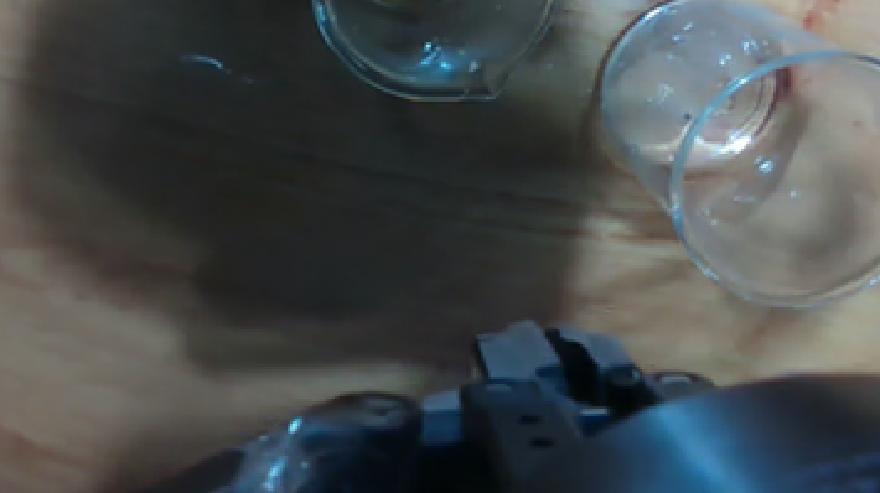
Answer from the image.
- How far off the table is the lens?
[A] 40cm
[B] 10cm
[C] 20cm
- A
